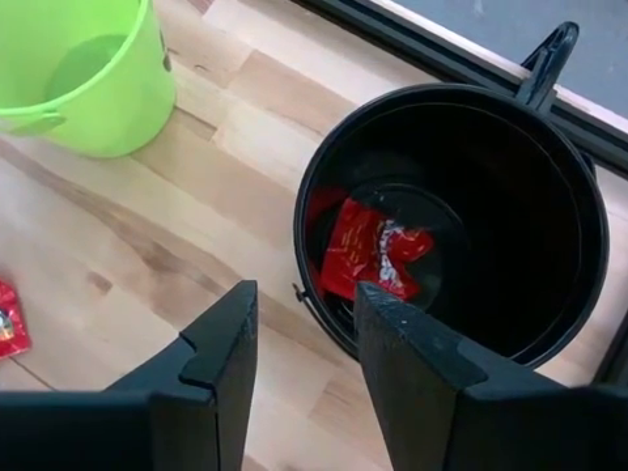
distance camera to the green cup at (32,66): 31.3cm
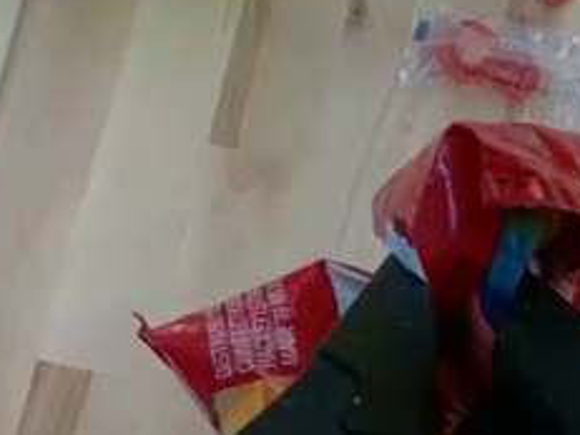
distance camera to the red candy packet at (576,230): 10.1cm
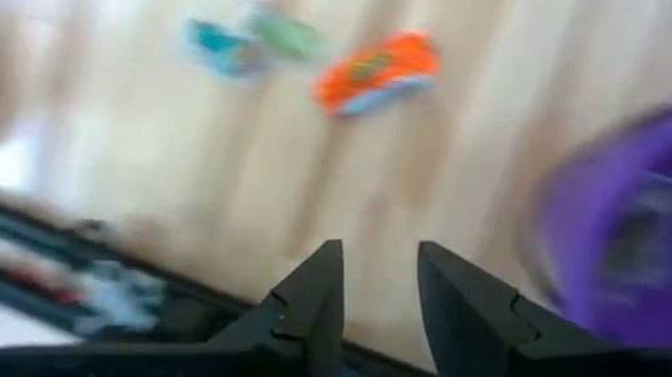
distance camera to the orange sweet at (376,73): 27.0cm
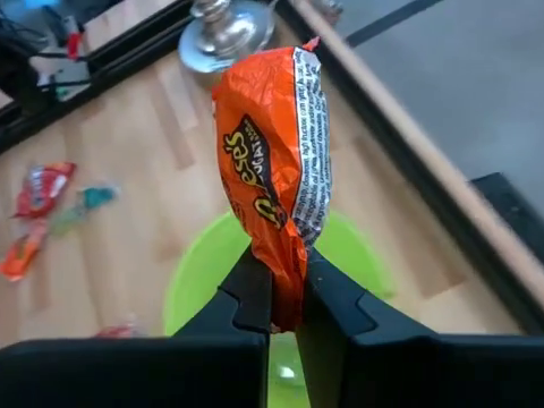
distance camera to the packet at (274,180): 8.6cm
